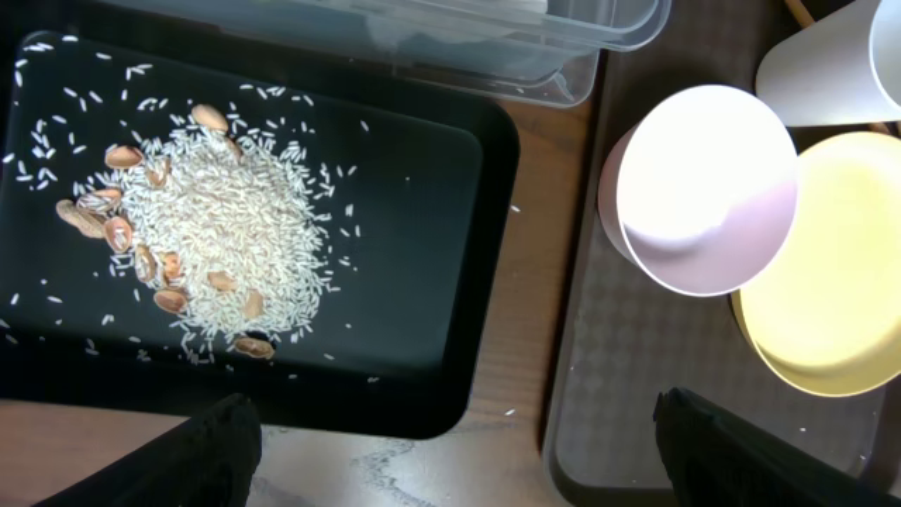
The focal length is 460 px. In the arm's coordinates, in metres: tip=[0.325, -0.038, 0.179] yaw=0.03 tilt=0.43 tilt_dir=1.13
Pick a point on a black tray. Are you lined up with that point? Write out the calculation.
Black tray: pixel (430, 202)
Where the gripper would land: (389, 286)
Offset right in the picture ≈ 0.025 m
Offset up in the picture ≈ 0.051 m
Picture right, in the arm's axes = (cos(yaw), sin(yaw)) = (cos(0.03), sin(0.03)) = (1.000, 0.030)
Picture up, in the arm's axes = (-sin(yaw), cos(yaw)) = (-0.030, 1.000)
Move = offset right × picture right + offset up × picture up = 0.025 × (1.000, 0.030) + 0.051 × (-0.030, 1.000) = (0.023, 0.052) m
Target = tip + move = (0.325, -0.038) + (0.023, 0.052) = (0.348, 0.014) m
Distance to move = √(0.023² + 0.052²) = 0.057 m
Lined up (within 0.02 m)? 0.057 ≥ 0.02, so no
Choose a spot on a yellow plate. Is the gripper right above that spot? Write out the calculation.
Yellow plate: pixel (818, 309)
Where the gripper would land: (389, 286)
Offset right in the picture ≈ 0.312 m
Offset up in the picture ≈ -0.022 m
Picture right, in the arm's axes = (cos(yaw), sin(yaw)) = (cos(0.03), sin(0.03)) = (1.000, 0.030)
Picture up, in the arm's axes = (-sin(yaw), cos(yaw)) = (-0.030, 1.000)
Move = offset right × picture right + offset up × picture up = 0.312 × (1.000, 0.030) + (-0.022) × (-0.030, 1.000) = (0.313, -0.013) m
Target = tip + move = (0.325, -0.038) + (0.313, -0.013) = (0.638, -0.051) m
Distance to move = √(0.313² + (-0.013)²) = 0.313 m
Lined up (within 0.02 m)? 0.313 ≥ 0.02, so no
